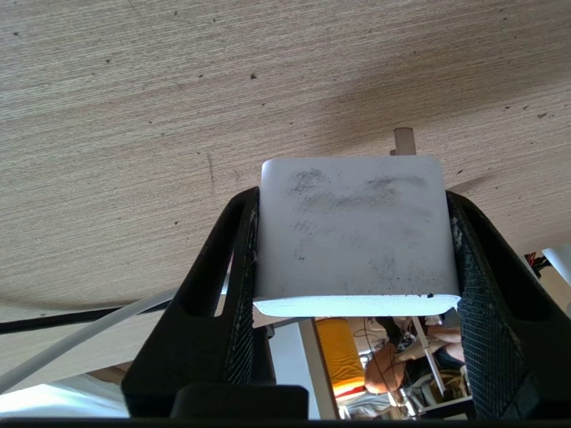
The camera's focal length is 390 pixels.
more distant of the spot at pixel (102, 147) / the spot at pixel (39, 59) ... the spot at pixel (102, 147)
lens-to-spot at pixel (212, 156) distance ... 0.144 m
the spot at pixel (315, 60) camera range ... 0.116 m
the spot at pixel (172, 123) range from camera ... 0.128 m
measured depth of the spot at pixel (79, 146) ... 0.129 m
